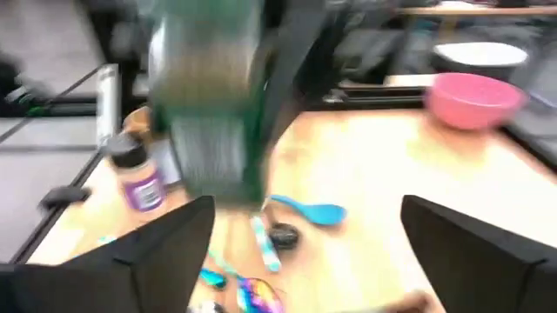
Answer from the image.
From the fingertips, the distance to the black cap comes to ten inches.
